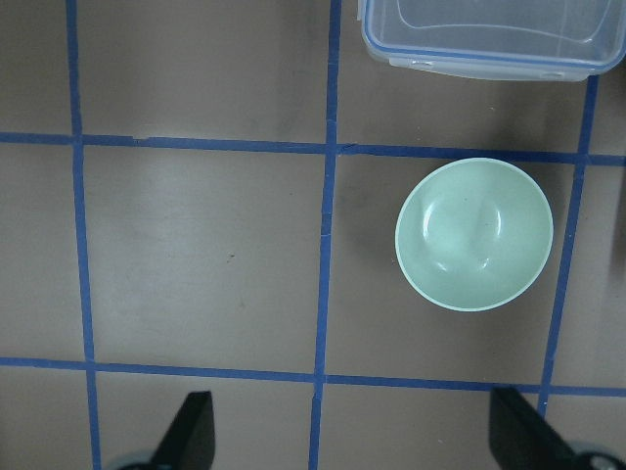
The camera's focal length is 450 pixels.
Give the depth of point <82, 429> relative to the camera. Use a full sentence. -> The camera is separated from point <82, 429> by 497 mm.
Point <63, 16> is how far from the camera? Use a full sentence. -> Point <63, 16> sits 414 mm from the camera.
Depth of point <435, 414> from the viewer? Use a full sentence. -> From the viewpoint of this photo, point <435, 414> is 483 mm away.
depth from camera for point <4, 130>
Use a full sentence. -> From the viewpoint of this photo, point <4, 130> is 435 mm away.
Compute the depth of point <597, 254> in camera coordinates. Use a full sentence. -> Looking through the camera, point <597, 254> is about 445 mm away.
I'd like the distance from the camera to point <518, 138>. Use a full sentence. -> The camera is separated from point <518, 138> by 425 mm.
